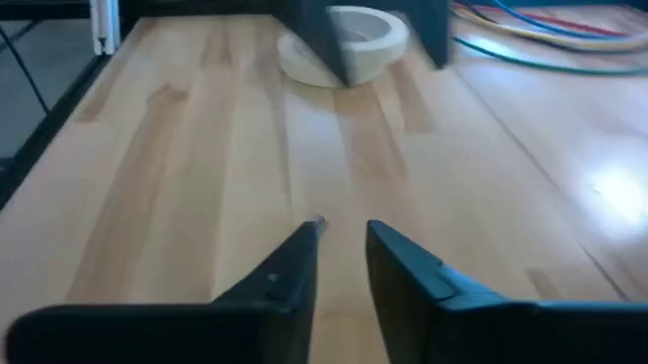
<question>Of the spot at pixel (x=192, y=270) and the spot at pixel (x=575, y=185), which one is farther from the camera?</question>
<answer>It's the spot at pixel (x=575, y=185).</answer>
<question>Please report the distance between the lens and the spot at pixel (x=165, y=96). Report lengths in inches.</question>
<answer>Around 12.2 inches.</answer>
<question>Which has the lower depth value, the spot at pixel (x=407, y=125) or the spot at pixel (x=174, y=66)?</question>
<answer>The spot at pixel (x=407, y=125) is nearer.</answer>
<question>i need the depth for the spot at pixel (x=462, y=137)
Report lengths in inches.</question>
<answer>About 10.7 inches from the camera.</answer>
